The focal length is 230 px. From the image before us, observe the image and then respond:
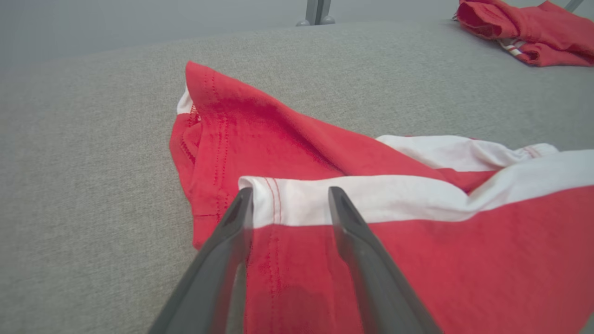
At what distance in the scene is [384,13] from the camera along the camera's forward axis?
2.013 ft

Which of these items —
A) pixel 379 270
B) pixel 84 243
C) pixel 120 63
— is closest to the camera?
pixel 379 270

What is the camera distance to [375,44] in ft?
0.89

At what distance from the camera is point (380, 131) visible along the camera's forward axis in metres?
0.18

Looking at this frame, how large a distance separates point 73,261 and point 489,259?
0.23 metres

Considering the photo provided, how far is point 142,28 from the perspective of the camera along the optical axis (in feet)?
1.48

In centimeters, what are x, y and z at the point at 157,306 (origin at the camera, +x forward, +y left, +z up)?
(11.2, 7.0, -6.5)

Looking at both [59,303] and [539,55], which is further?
[539,55]

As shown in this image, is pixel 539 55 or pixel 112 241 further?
pixel 539 55

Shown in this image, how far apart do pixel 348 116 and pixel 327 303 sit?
0.14 meters

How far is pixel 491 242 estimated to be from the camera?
12.1 cm

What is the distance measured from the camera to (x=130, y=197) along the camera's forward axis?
0.14 m

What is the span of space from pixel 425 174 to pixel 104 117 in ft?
0.79

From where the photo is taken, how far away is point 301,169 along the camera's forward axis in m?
0.14

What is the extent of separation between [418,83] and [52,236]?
1.017 feet

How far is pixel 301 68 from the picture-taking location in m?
0.23

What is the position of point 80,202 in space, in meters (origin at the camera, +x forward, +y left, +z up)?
(0.137, 0.134, -0.016)

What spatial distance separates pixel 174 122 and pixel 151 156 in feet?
0.10

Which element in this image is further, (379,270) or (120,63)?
(120,63)

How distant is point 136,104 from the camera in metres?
0.19

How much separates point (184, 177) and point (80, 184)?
68 millimetres

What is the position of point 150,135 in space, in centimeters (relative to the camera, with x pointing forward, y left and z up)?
(16.7, 10.9, 3.1)

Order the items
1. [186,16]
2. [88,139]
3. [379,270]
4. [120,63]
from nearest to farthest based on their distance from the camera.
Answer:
1. [379,270]
2. [88,139]
3. [120,63]
4. [186,16]
